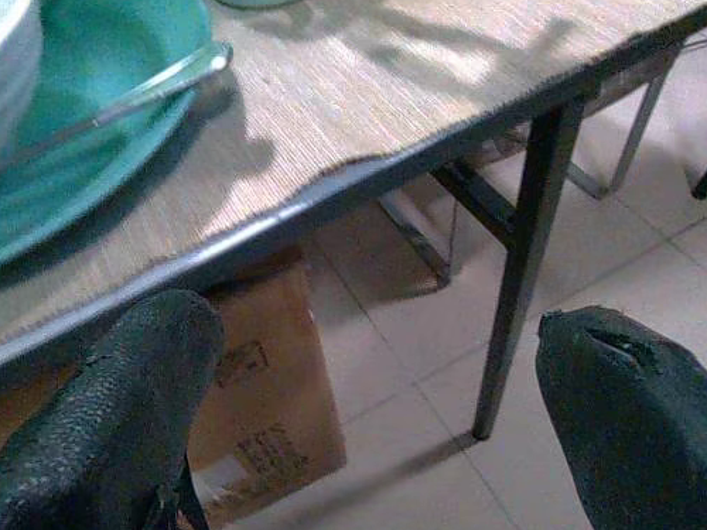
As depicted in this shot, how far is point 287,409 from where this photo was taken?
0.651 m

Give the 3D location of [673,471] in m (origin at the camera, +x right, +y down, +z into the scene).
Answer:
(0.036, 0.023, 0.065)

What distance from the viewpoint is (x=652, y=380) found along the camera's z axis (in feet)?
0.236

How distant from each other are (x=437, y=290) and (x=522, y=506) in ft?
1.098

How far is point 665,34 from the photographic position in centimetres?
27.0

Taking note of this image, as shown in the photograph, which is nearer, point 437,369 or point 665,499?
point 665,499

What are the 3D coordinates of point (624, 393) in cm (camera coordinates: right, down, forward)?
(3.5, 1.7, 7.5)

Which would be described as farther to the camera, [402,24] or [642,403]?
[402,24]

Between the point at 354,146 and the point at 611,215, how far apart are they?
33.54 inches

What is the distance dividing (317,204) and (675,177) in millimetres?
970

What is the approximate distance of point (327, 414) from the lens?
0.724 meters

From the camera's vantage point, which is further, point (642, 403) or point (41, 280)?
point (41, 280)

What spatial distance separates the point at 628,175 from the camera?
1.007 metres

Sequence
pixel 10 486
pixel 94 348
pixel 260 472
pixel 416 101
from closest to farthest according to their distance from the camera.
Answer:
pixel 10 486
pixel 94 348
pixel 416 101
pixel 260 472

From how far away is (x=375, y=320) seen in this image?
903 millimetres

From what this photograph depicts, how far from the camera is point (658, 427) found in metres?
0.068

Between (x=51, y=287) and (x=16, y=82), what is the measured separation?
71mm

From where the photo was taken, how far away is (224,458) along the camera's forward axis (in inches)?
26.27

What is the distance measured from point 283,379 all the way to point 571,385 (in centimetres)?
51.8

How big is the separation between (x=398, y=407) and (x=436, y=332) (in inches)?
5.13

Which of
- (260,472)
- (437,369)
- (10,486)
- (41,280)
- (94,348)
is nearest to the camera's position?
(10,486)

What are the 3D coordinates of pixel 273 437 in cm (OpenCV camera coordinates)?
(-9.8, 21.1, 69.1)

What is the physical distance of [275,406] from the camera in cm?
62.6
